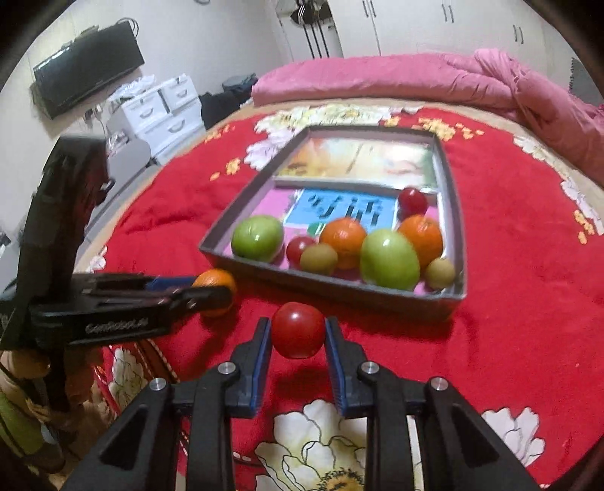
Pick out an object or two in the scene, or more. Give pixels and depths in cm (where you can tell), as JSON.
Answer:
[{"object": "red tomato", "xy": [298, 329], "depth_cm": 10.5}, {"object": "wall TV", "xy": [87, 68]}, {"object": "box", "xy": [332, 286], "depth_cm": 15.6}]

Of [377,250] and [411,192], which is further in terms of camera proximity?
[411,192]

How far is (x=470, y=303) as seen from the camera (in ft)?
0.46

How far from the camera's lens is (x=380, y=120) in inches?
14.66

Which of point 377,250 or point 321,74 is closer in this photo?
point 377,250

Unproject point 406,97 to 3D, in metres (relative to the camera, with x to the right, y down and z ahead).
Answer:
(0.317, -0.495, 0.501)

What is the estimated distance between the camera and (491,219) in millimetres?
179

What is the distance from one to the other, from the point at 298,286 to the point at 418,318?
0.10m

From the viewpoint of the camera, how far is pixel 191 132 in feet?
4.09

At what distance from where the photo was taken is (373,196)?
24.0 cm

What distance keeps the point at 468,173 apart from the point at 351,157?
0.547 feet

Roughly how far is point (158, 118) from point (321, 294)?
1525 mm

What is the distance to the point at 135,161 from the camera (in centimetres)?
93.7

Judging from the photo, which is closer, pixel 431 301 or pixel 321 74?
pixel 431 301

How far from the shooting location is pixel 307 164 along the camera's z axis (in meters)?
0.30

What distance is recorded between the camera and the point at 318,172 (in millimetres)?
278

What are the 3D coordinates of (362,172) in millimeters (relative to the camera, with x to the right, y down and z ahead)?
(76, -111, 259)

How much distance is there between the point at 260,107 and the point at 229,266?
0.77 m
